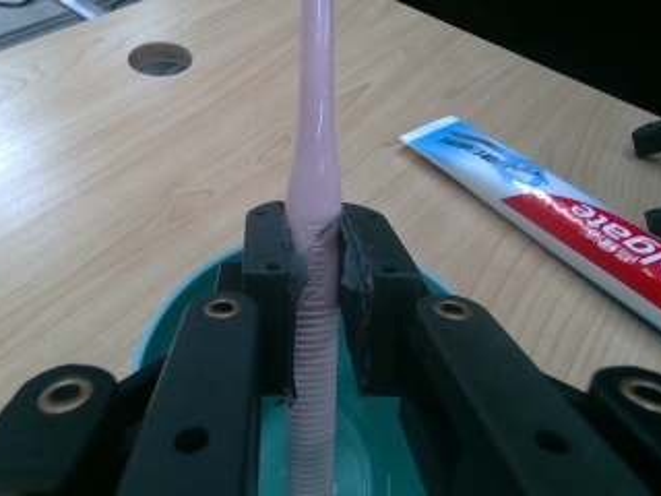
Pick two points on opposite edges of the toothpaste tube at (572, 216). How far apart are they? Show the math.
Physical size ≈ 3.6 cm
Edge pixels: (552, 248), (587, 195)
Size in the image = √((587 − 552)² + (248 − 195)²) = 64 px
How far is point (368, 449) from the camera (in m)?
0.182
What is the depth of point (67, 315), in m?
0.211
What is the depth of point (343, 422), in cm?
18.9
